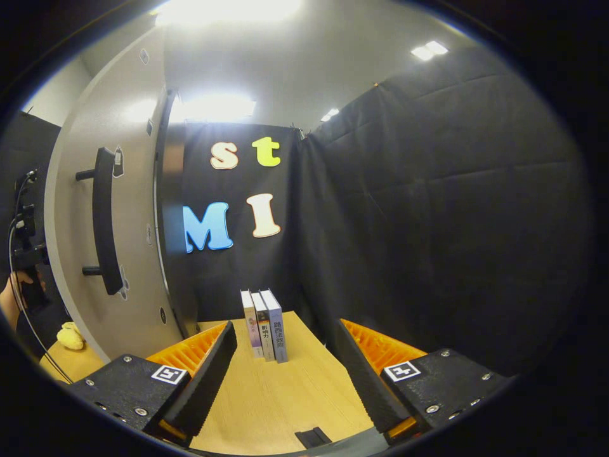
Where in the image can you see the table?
(283,393)

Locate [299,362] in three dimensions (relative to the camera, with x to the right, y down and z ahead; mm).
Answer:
(-2, 459, 496)

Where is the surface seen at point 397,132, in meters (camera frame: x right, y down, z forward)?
(0.387, -0.436, 0.684)

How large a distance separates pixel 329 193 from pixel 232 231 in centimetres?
60.4

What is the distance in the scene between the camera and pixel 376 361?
0.08 metres

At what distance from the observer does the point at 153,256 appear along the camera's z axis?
33.7 cm

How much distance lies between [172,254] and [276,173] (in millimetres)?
999

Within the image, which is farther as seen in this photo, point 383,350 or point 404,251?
point 404,251

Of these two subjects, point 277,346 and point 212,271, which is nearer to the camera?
point 277,346

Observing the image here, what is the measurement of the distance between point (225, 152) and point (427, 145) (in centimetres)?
114.4

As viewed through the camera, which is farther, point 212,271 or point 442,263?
point 212,271

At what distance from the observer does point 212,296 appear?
986mm

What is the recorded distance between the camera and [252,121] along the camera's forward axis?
4.403 feet

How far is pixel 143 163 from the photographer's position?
290 millimetres

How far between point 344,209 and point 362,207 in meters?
0.13

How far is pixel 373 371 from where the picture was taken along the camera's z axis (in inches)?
2.85

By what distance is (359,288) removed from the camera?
0.90 meters

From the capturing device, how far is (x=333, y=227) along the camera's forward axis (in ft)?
3.60
